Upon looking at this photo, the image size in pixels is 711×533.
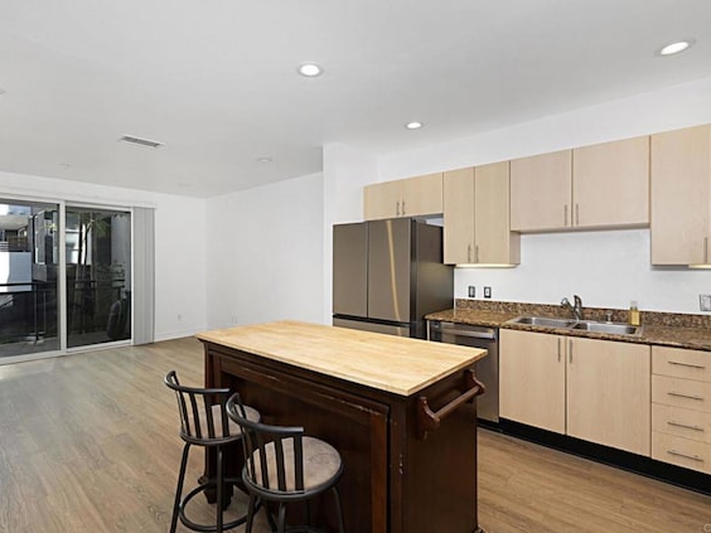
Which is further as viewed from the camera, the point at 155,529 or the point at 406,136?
the point at 406,136

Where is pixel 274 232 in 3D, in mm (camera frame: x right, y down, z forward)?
(-1271, -528, 5781)

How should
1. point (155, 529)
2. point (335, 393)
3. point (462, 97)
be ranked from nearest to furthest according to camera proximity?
1. point (335, 393)
2. point (155, 529)
3. point (462, 97)

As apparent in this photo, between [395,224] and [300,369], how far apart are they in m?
2.00

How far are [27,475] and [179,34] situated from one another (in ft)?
9.63

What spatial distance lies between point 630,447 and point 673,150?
1973 mm

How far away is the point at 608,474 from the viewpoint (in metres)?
2.53

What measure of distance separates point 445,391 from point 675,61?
2584mm

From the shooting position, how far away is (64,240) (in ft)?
17.5

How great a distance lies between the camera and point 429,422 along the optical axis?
1368 mm

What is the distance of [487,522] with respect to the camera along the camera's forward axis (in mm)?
2051

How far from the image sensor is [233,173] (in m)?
5.11

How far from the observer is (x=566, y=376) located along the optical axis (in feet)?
9.00

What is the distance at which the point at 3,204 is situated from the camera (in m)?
4.93

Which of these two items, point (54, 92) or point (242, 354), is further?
point (54, 92)

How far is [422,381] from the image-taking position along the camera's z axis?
139 centimetres

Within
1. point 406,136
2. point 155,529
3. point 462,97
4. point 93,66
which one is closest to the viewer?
point 155,529

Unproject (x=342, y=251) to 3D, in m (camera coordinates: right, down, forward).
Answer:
(-0.14, -0.15, 3.76)

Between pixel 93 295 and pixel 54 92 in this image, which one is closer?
pixel 54 92

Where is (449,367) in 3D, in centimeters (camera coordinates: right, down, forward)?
(39, 42, 158)

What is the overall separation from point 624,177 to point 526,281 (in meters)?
1.13

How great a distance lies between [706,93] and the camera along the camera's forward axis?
2.71 m

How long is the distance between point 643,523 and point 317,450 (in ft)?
6.03
